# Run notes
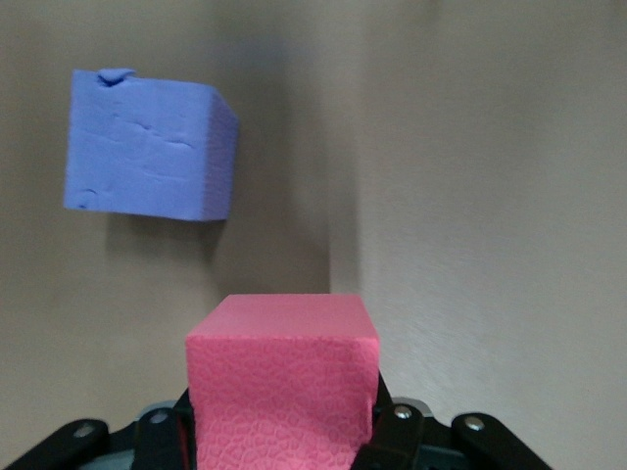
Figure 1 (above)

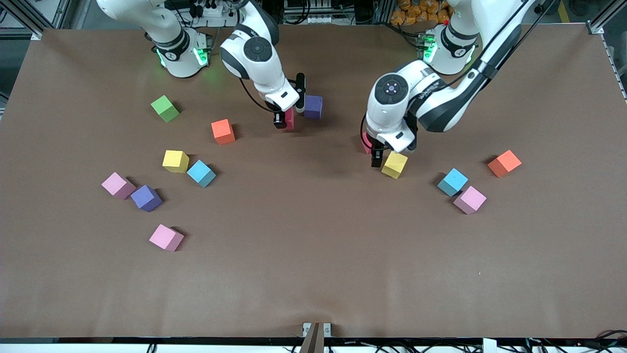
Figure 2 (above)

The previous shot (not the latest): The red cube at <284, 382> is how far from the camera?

11.2 cm

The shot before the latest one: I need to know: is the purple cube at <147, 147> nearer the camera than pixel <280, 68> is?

yes

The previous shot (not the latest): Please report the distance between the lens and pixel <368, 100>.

21.6 cm

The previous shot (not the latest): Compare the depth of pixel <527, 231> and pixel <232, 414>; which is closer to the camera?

pixel <232, 414>

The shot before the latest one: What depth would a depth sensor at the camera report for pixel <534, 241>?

21.6 cm

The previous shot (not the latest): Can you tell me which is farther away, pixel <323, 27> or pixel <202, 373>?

pixel <323, 27>

